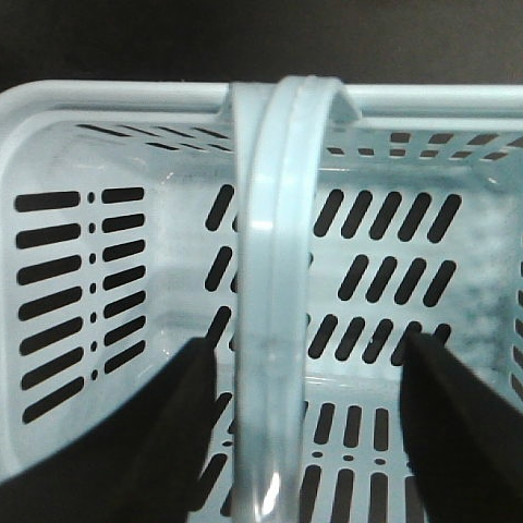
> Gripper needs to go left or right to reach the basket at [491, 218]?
Right
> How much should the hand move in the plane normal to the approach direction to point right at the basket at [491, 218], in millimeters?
Right: 114 millimeters / down: 39 millimeters
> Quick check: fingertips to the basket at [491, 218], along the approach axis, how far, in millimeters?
203 millimeters
